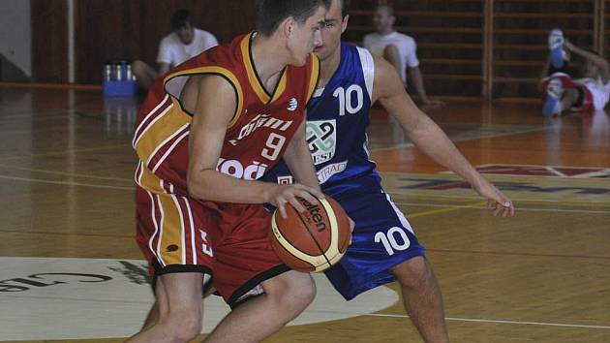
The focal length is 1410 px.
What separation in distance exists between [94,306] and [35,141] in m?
8.02

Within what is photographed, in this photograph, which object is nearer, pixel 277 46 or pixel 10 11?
pixel 277 46

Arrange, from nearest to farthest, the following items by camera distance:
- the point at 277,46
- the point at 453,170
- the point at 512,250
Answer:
the point at 277,46, the point at 453,170, the point at 512,250

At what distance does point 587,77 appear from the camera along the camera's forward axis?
17.8 meters

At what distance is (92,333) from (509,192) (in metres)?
5.32

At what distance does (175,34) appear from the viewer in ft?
58.1

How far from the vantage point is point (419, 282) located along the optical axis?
4.63 m

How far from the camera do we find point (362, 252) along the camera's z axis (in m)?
4.69

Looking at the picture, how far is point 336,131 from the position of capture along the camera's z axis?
4.88 m

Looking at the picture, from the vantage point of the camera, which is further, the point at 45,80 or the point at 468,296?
the point at 45,80

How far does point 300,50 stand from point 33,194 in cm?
630

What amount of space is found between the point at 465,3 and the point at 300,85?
16.9m

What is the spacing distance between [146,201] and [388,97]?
3.50 feet

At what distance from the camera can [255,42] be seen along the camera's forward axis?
12.9ft

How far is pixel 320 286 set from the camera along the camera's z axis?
639 cm

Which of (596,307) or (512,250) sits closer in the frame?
(596,307)

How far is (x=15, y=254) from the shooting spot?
7.20m

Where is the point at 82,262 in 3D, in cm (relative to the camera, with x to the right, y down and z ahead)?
(-110, 45, 698)

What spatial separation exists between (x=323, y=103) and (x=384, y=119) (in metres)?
12.2

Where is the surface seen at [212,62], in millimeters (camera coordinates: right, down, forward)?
(-255, -301, 3893)

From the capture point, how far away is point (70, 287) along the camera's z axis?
6250mm

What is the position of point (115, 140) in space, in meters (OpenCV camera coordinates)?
(-1.87, -0.31, 13.96)

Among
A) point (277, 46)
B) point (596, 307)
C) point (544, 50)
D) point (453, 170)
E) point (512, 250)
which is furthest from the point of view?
point (544, 50)
